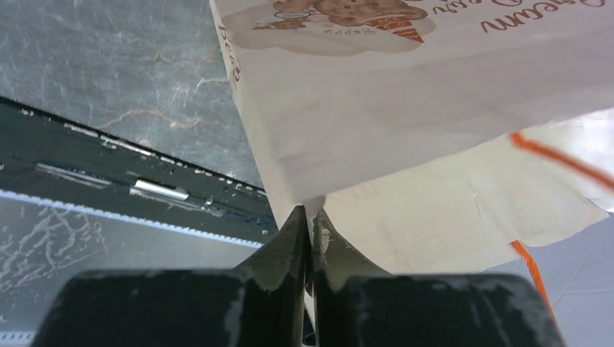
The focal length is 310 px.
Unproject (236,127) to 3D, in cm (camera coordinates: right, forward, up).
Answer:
(-9.4, 38.8, 5.8)

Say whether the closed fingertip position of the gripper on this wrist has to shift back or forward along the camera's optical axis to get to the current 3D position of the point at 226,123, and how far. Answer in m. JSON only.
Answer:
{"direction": "forward", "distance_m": 0.229}

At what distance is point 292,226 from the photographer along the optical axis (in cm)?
11.4

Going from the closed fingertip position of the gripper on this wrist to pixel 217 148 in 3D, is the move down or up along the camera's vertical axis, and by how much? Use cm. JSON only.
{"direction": "up", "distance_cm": 5.2}

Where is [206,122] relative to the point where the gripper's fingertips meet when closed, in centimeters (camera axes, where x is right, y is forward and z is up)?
(-12.3, 22.0, 8.0)

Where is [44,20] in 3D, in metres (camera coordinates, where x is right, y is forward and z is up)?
(-0.221, 0.257, 0.127)

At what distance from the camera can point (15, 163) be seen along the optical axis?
328 millimetres

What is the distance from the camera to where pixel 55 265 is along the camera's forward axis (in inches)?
17.82

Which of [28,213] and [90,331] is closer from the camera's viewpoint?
[90,331]

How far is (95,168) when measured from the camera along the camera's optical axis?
1.197 feet

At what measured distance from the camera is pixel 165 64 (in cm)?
31.0

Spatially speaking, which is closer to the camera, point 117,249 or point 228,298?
point 228,298

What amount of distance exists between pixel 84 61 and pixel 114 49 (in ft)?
0.10

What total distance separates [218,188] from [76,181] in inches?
6.56

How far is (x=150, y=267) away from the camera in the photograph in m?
0.52

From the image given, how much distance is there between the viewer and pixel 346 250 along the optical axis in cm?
9.2

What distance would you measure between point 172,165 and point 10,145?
0.504ft

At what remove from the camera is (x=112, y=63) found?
0.964 feet

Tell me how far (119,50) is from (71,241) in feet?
0.96

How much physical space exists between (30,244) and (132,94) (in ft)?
0.90

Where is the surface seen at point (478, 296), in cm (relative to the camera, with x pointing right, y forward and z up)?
(1.7, 3.2, -1.2)

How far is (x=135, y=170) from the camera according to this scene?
0.39 metres

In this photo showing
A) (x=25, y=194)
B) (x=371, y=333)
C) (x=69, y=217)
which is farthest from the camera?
(x=69, y=217)

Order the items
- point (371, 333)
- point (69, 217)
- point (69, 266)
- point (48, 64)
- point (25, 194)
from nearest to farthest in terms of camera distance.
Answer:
point (371, 333)
point (48, 64)
point (25, 194)
point (69, 217)
point (69, 266)

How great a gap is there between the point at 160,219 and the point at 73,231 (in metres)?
0.11

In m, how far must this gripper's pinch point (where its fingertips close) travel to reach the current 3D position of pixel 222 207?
0.36

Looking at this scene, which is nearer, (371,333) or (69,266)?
(371,333)
